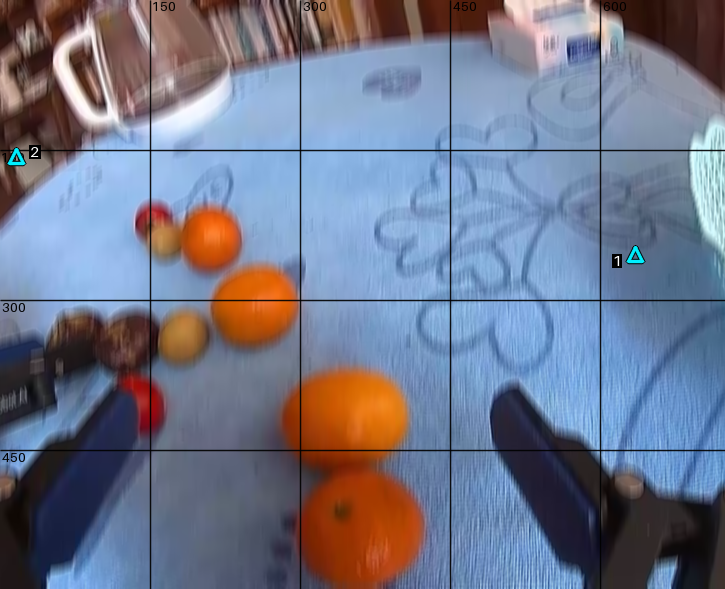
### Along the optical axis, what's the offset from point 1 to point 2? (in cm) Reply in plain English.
The difference in camera distance, point 2 minus point 1, is 206.9 cm.

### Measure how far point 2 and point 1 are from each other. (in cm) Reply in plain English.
Point 1 lies at a distance from point 2 of about 341.0 cm.

